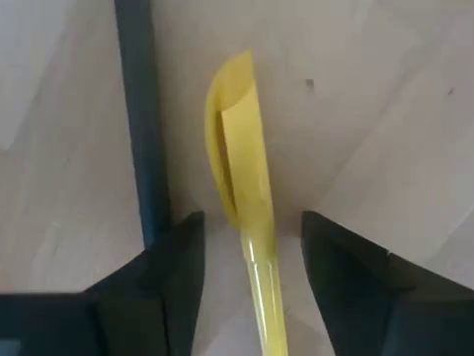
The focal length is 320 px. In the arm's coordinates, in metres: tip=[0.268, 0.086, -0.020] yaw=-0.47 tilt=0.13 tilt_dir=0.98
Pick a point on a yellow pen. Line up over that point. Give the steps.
Yellow pen: at (244, 178)
Where the gripper would land: (249, 230)
Gap right in the image ~ -0.003 m
Gap up in the image ~ 0.021 m
Image right, in the arm's axes = (cos(yaw), sin(yaw)) = (cos(-0.47), sin(-0.47)) = (0.892, -0.453)
Image up, in the arm's axes = (-sin(yaw), cos(yaw)) = (0.453, 0.892)
Move = gap right * image right + gap up * image up = -0.003 * (0.892, -0.453) + 0.021 * (0.453, 0.892) = (0.007, 0.020) m
New position = tip + move = (0.268, 0.086) + (0.007, 0.020) = (0.275, 0.106) m
Distance to move = sqrt(0.007**2 + 0.020**2) = 0.021 m
Lined up already (within 0.02 m)? 0.021 >= 0.02, so no
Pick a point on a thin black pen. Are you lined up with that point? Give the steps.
Thin black pen: at (141, 119)
Where the gripper would land: (249, 230)
Gap right in the image ~ -0.033 m
Gap up in the image ~ 0.038 m
Image right, in the arm's axes = (cos(yaw), sin(yaw)) = (cos(-0.47), sin(-0.47)) = (0.892, -0.453)
Image up, in the arm's axes = (-sin(yaw), cos(yaw)) = (0.453, 0.892)
Move = gap right * image right + gap up * image up = -0.033 * (0.892, -0.453) + 0.038 * (0.453, 0.892) = (-0.012, 0.049) m
New position = tip + move = (0.268, 0.086) + (-0.012, 0.049) = (0.256, 0.135) m
Distance to move = sqrt((-0.012)**2 + 0.049**2) = 0.050 m
Lined up (within 0.02 m)? 0.050 >= 0.02, so no
